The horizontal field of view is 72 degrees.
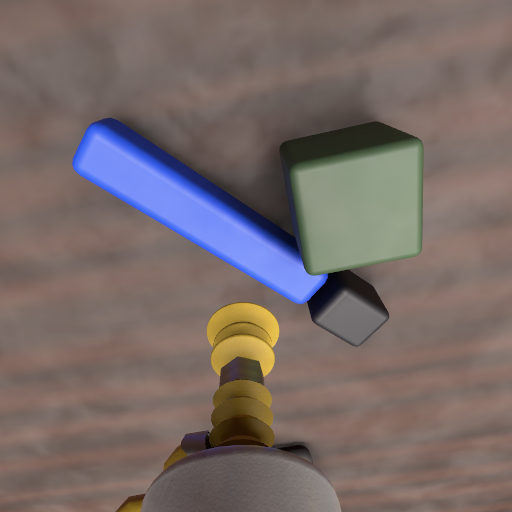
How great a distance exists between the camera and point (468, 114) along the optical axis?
6.66 inches

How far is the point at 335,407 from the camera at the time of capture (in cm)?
26.4

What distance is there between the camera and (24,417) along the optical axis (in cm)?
26.1

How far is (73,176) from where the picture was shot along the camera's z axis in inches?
7.01

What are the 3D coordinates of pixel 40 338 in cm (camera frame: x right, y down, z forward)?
(-13.8, 5.3, 22.6)

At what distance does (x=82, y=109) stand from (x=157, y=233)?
68 millimetres

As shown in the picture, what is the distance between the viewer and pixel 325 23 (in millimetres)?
150

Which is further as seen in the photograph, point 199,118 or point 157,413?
point 157,413

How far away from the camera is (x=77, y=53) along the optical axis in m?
0.153

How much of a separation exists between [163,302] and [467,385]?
0.223 m

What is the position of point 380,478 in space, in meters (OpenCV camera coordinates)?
(0.108, 0.194, 0.309)

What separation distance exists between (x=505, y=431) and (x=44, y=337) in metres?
0.350

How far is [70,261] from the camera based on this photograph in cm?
20.1

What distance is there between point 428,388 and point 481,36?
0.219 meters

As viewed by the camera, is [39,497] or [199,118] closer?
[199,118]

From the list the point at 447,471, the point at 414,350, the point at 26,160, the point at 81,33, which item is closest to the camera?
the point at 81,33

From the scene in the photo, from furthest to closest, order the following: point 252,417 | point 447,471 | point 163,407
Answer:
point 447,471 → point 163,407 → point 252,417

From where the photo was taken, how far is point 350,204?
5.35 inches

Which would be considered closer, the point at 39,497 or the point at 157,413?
the point at 157,413

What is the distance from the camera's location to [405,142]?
0.127 meters

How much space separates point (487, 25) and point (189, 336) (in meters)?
0.221

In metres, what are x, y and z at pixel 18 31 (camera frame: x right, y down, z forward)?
(-0.100, -0.094, 0.149)

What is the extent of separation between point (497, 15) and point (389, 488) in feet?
1.153
